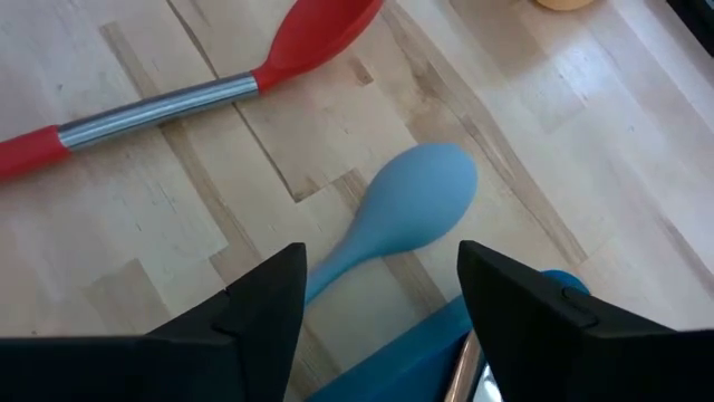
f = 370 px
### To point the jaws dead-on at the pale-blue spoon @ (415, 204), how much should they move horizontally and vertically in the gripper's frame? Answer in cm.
Right: 2.5 cm, down: 2.3 cm.

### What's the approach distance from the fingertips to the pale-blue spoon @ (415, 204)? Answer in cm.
10.6 cm.

